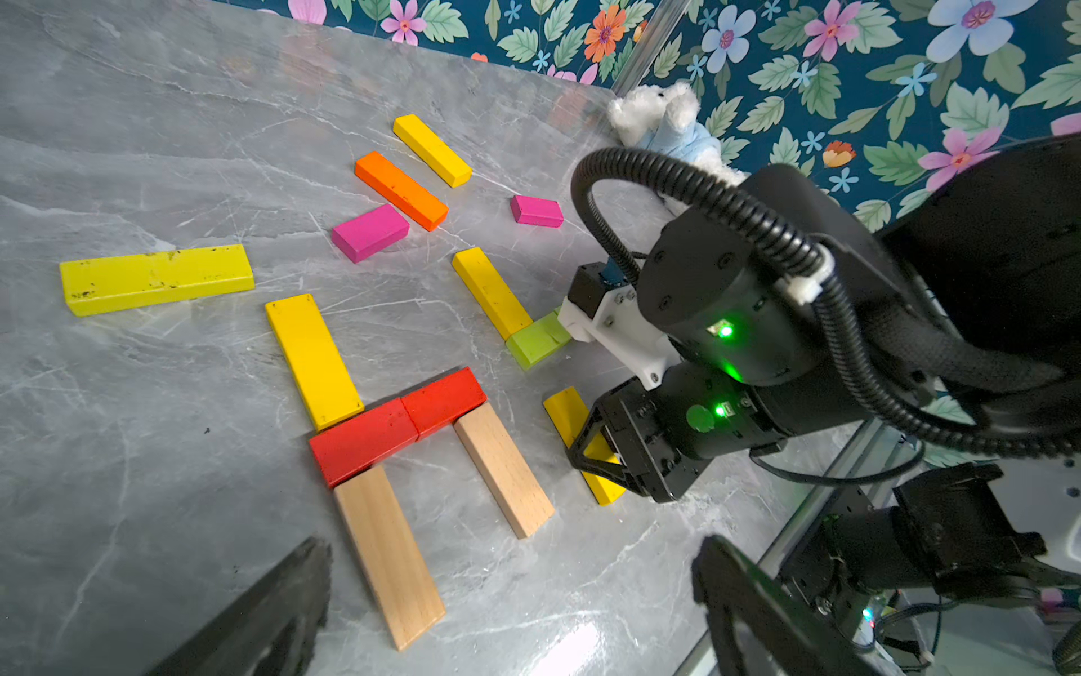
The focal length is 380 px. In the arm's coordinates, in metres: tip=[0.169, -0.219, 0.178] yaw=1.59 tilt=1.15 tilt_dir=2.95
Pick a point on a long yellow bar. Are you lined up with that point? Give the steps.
Long yellow bar: pixel (312, 360)
Where the gripper would land if lowered straight down: (403, 599)
Gap right in the picture ≈ -0.083 m
Gap up in the picture ≈ 0.124 m
Picture right, in the arm's axes = (cos(yaw), sin(yaw)) = (cos(1.59), sin(1.59)) = (-0.019, 1.000)
Picture up, in the arm's axes = (-sin(yaw), cos(yaw)) = (-1.000, -0.019)
Move = gap right × picture right + gap up × picture up = -0.083 × (-0.019, 1.000) + 0.124 × (-1.000, -0.019) = (-0.122, -0.085) m
Target = tip + move = (0.169, -0.219) + (-0.122, -0.085) = (0.047, -0.304) m
Distance to move = √((-0.122)² + (-0.085)²) = 0.149 m
Lined up (within 0.02 m)? 0.149 ≥ 0.02, so no
